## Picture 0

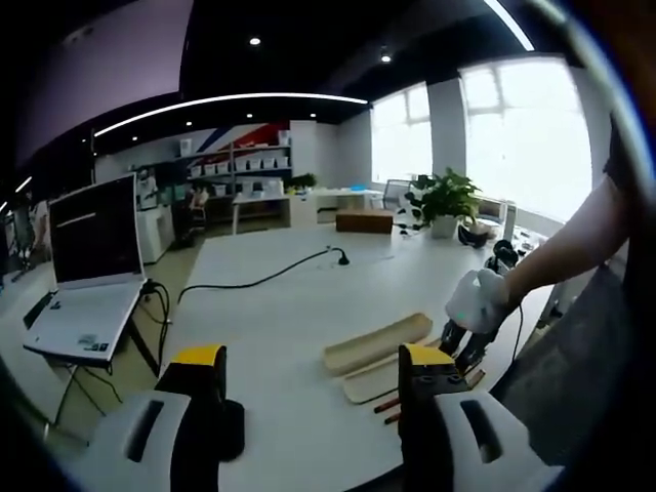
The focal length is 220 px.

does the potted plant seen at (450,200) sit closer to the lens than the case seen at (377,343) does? no
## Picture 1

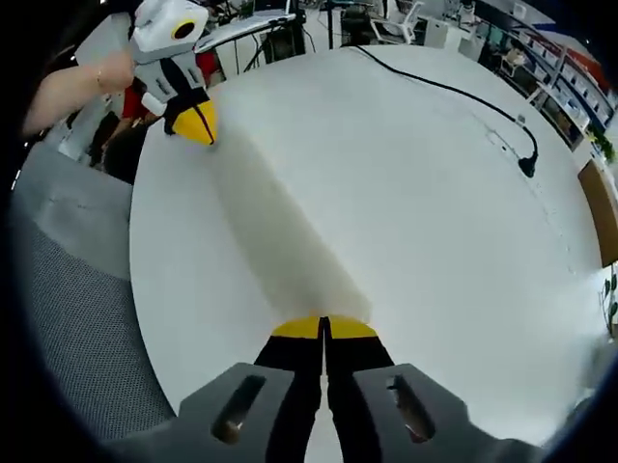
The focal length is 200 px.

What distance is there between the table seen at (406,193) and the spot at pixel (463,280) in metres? 0.11 m
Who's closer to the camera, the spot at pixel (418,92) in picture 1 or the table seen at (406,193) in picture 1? the table seen at (406,193) in picture 1
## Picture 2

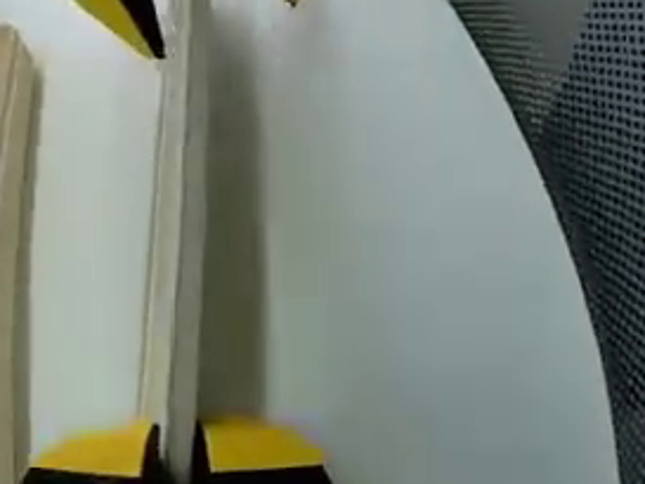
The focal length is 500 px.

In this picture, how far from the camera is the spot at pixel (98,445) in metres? 0.08 m
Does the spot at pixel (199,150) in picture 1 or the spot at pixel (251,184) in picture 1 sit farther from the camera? the spot at pixel (199,150) in picture 1
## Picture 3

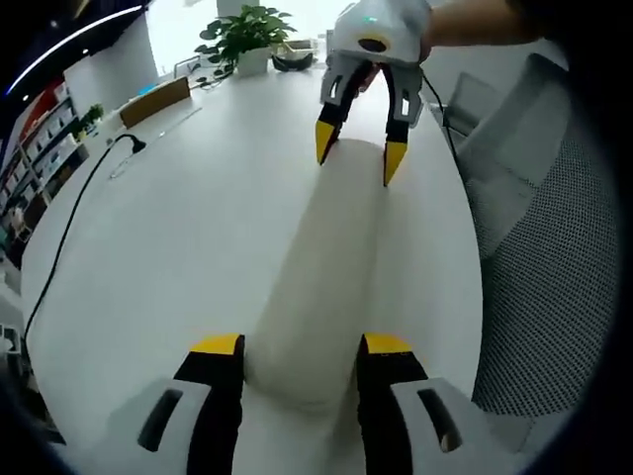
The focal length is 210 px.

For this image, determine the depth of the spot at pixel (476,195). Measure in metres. 0.21 m
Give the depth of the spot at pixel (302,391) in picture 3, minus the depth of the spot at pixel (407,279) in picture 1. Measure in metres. -0.08 m
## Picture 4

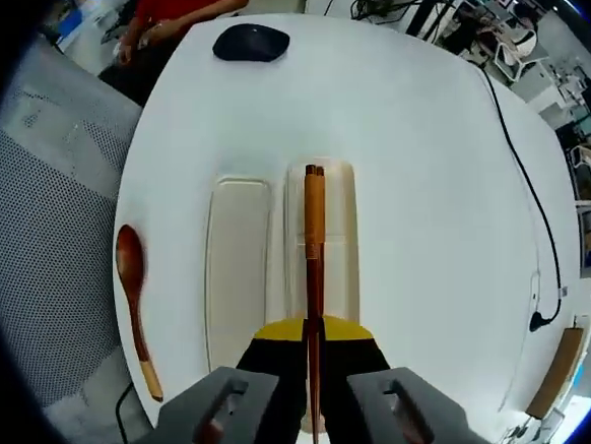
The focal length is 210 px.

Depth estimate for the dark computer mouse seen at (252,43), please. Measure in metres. 0.19 m
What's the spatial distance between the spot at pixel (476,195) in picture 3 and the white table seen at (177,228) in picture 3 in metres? 0.36 m
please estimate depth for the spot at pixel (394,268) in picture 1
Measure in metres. 0.17 m
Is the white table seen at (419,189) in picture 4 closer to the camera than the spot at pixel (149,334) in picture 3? no
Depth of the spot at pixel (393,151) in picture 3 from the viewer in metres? 0.18 m
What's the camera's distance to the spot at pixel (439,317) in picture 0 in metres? 0.43 m
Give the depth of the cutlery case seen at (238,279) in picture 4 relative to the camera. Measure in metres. 0.17 m
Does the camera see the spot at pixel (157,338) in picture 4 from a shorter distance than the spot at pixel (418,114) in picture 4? yes
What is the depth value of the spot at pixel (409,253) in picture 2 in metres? 0.15 m
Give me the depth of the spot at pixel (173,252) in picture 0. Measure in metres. 3.60 m
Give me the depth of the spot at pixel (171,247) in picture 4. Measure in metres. 0.17 m
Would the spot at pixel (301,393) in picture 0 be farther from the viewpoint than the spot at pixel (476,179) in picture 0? no
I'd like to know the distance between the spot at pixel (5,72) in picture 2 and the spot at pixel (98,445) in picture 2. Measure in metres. 0.19 m
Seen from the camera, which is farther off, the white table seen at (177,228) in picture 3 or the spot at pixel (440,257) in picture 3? the white table seen at (177,228) in picture 3
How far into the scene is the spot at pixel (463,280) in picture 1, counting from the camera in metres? 0.15 m
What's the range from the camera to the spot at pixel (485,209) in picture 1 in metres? 0.18 m
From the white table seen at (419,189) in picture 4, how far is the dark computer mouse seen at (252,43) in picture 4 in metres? 0.26 m
